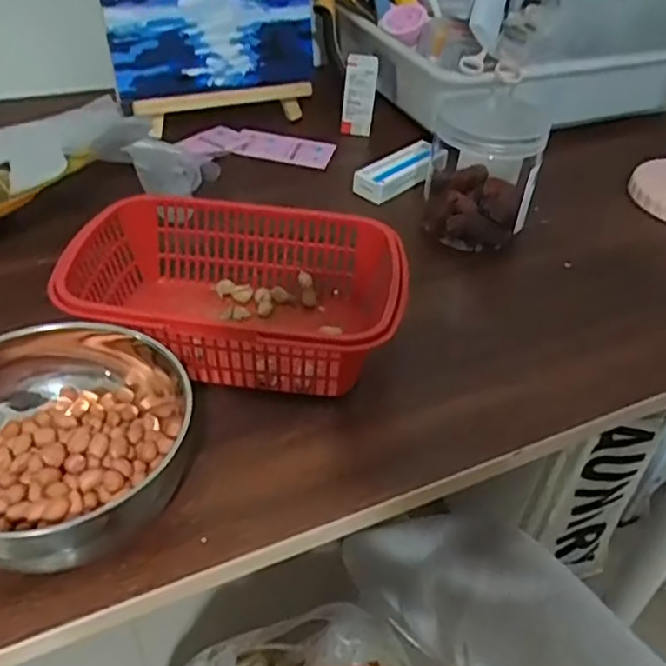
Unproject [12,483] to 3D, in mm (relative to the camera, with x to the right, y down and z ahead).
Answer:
(-152, 72, 315)

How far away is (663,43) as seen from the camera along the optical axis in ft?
2.238

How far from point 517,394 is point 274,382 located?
15.3cm

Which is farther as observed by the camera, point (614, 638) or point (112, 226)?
point (614, 638)

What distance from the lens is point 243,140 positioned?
0.652m

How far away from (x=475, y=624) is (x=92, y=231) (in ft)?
1.483

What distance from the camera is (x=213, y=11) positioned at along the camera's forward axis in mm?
596

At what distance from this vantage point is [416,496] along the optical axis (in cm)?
36.1

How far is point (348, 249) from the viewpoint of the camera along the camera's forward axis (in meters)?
0.457

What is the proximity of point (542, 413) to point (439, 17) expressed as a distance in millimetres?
427

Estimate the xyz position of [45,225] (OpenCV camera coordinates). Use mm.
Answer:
(-227, -85, 525)

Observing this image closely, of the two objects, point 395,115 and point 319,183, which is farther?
point 395,115

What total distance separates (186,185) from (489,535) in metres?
0.442

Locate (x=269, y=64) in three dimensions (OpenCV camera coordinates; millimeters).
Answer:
(-62, -259, 642)

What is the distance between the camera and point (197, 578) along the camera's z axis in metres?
0.316

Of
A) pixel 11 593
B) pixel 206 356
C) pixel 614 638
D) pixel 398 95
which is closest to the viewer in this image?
pixel 11 593

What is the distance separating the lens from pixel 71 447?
12.65 inches

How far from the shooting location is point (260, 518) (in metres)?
0.341

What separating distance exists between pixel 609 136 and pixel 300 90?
346 millimetres

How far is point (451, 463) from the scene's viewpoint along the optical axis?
0.375 metres

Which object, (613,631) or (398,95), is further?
(398,95)

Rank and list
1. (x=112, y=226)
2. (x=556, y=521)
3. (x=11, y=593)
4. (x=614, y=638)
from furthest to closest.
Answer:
(x=556, y=521) → (x=614, y=638) → (x=112, y=226) → (x=11, y=593)

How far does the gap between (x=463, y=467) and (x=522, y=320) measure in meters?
0.159
